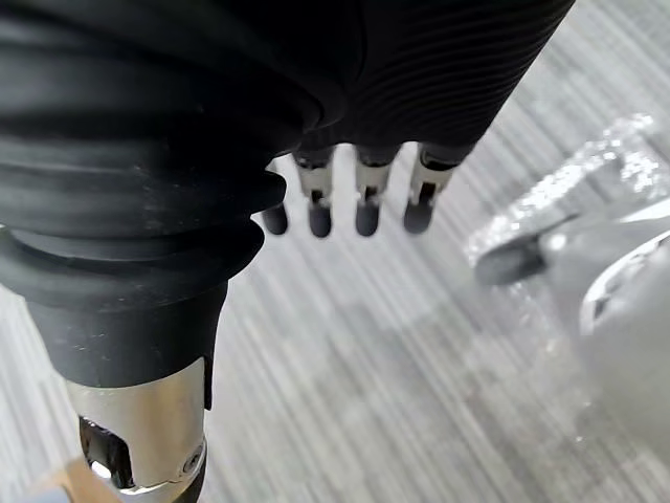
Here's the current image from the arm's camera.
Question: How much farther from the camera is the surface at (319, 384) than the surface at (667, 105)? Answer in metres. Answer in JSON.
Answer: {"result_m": 0.211}

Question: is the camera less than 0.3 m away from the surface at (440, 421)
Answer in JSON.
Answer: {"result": false}

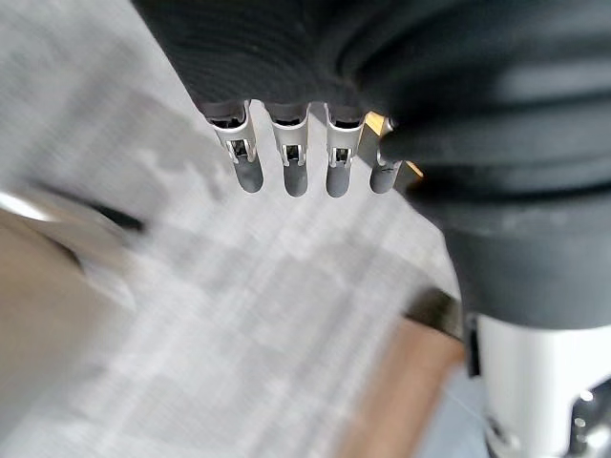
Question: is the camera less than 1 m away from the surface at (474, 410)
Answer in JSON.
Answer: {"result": true}

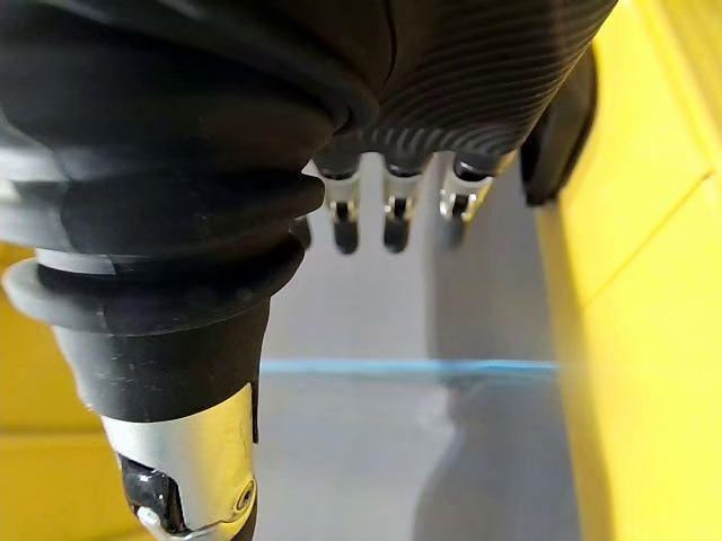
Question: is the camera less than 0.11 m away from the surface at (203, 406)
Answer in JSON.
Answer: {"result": true}

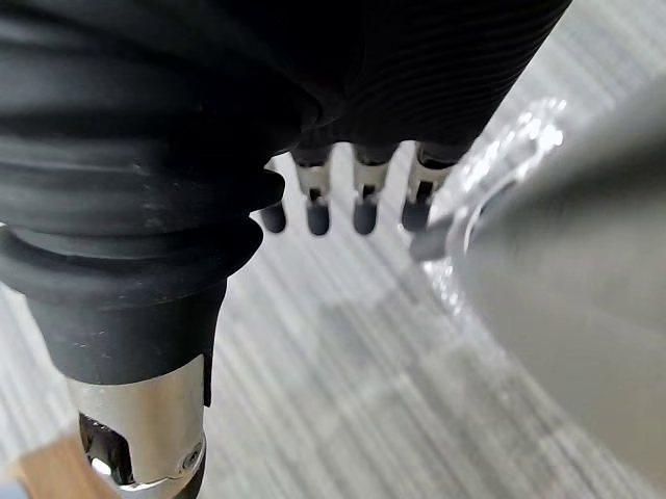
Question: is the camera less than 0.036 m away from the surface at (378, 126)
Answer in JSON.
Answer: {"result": false}

